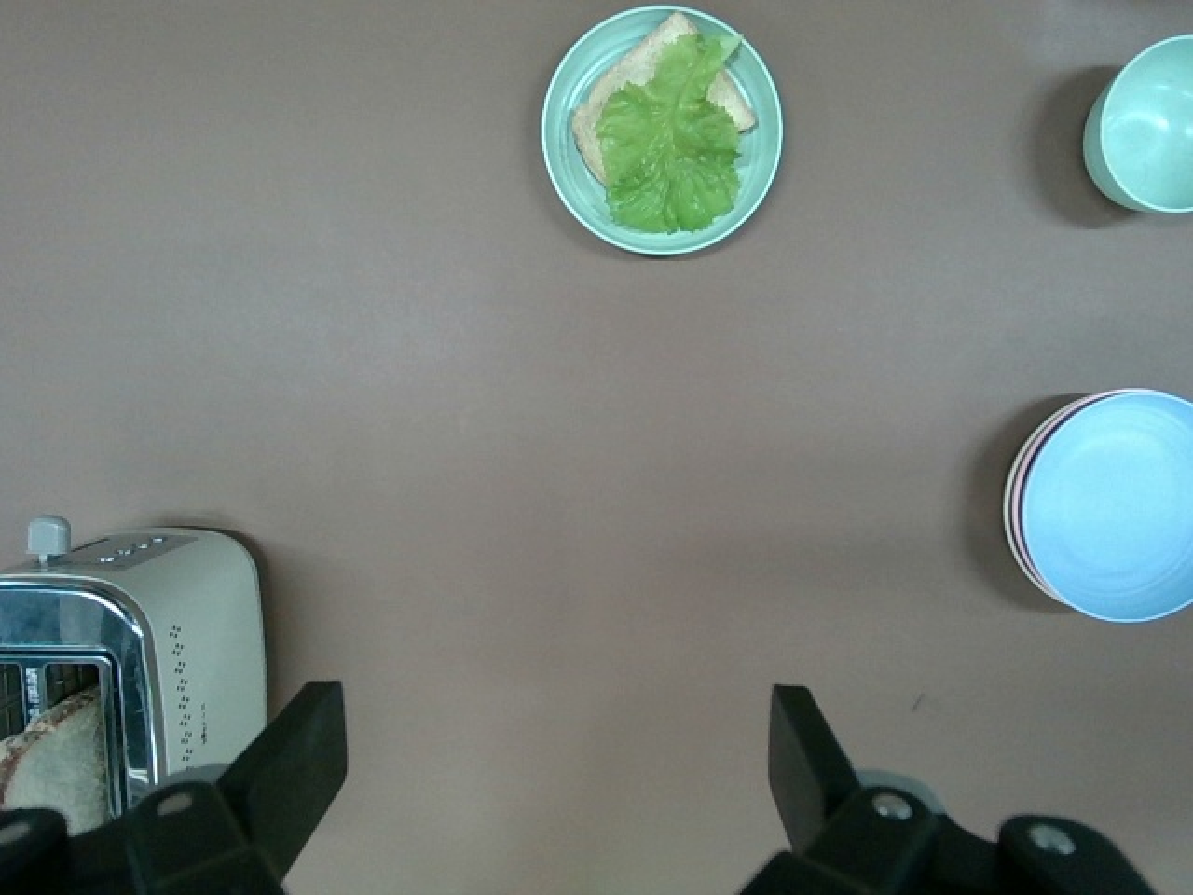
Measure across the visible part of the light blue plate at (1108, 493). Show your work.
Physical size ≈ 19.6 cm
Opposite edges: (1107, 398), (1107, 619)
Size in the image = 619 - 398 = 221 px
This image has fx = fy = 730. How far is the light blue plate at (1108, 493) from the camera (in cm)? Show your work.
Depth = focal length · physical size / size in the image = 730 · 19.6 / 221 = 64.7 cm
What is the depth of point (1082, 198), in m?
0.623
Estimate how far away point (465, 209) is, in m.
0.614
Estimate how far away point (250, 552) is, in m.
0.644
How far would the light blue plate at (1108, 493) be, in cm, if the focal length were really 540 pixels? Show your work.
Depth = focal length · physical size / size in the image = 540 · 19.6 / 221 = 47.9 cm
